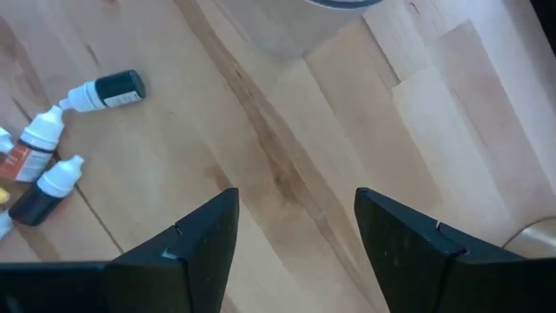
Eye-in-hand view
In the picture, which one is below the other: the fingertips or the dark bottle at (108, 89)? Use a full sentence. The fingertips appear below the dark bottle at (108, 89) in the picture.
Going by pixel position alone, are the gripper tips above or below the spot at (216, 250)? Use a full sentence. In the photo, the gripper tips are above the spot at (216, 250).
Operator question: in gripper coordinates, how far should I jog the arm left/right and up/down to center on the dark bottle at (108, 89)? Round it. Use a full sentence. Move the gripper 0.11 metres to the left and 0.03 metres up.
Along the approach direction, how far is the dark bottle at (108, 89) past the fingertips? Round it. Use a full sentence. Ignoring sideways offset, the dark bottle at (108, 89) is ahead of the fingertips along the approach axis by 0.08 metres.
